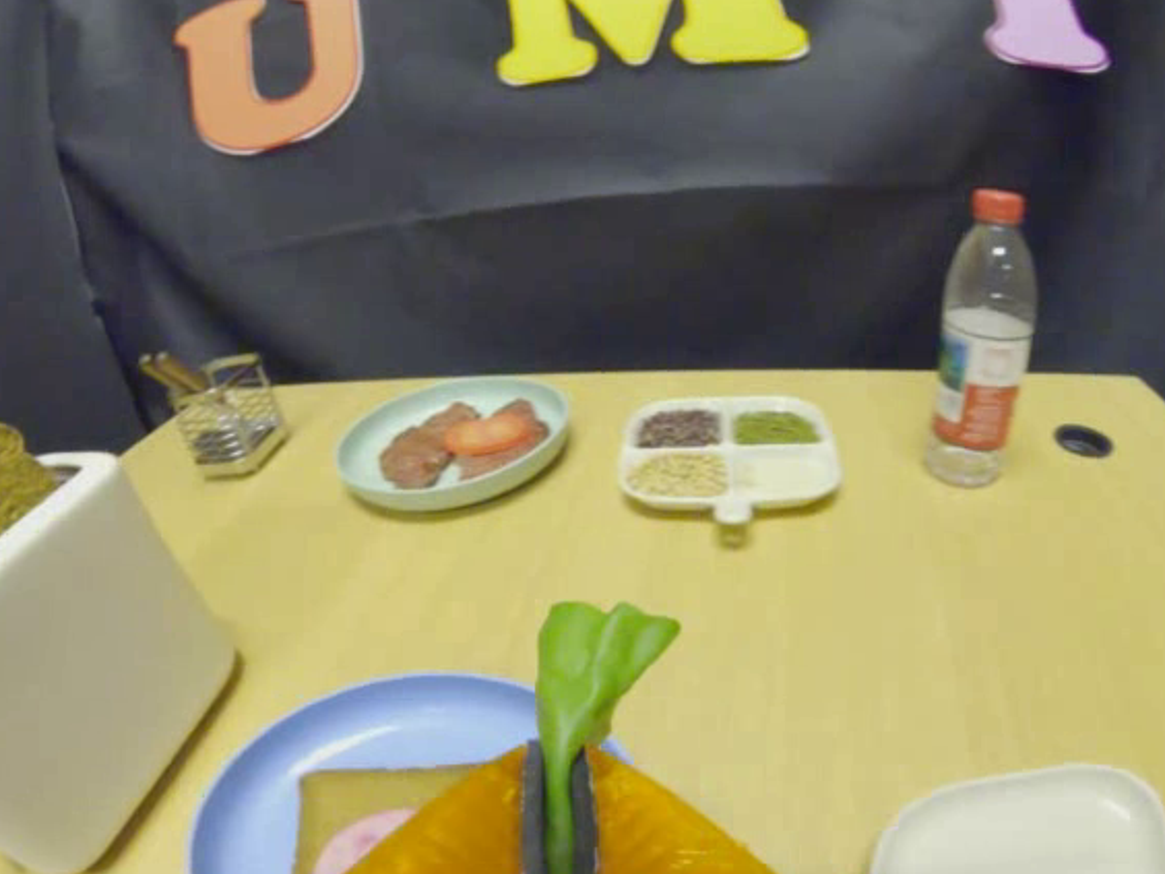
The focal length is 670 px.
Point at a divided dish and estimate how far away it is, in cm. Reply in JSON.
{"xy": [730, 455], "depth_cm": 49.1}
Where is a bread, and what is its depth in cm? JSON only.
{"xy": [362, 823], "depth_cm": 21.6}
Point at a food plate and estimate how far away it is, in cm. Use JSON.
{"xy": [455, 439], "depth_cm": 55.4}
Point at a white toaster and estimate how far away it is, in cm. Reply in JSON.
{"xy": [42, 676], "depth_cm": 19.8}
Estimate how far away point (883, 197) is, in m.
0.64
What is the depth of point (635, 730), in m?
0.29
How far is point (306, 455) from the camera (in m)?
0.61
